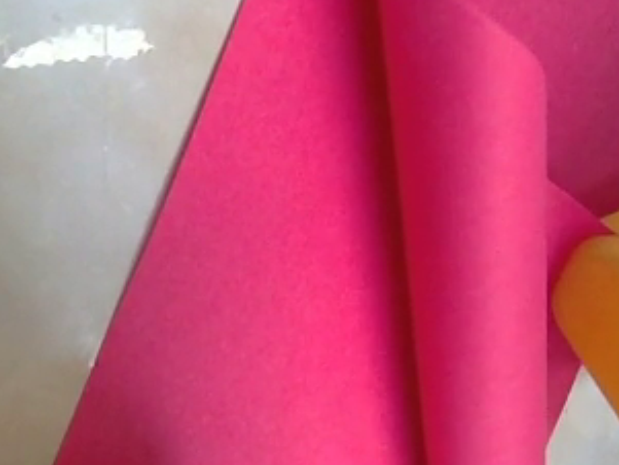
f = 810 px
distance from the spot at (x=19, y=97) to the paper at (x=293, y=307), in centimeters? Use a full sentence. The direct distance between the spot at (x=19, y=97) and the paper at (x=293, y=307) works out to 4.4 cm.
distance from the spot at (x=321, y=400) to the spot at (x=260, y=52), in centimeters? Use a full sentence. The direct distance between the spot at (x=321, y=400) and the spot at (x=260, y=52) works out to 4.6 cm.
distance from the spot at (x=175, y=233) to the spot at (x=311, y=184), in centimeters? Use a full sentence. The direct distance between the spot at (x=175, y=233) and the spot at (x=311, y=184) works out to 2.0 cm.
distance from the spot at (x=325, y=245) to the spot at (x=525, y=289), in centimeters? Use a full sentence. The direct distance between the spot at (x=325, y=245) and the spot at (x=525, y=289) works out to 2.5 cm.
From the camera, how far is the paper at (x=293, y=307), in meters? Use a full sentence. The estimated depth of the paper at (x=293, y=307) from the camera is 0.101 m.
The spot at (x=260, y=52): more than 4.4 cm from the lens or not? yes
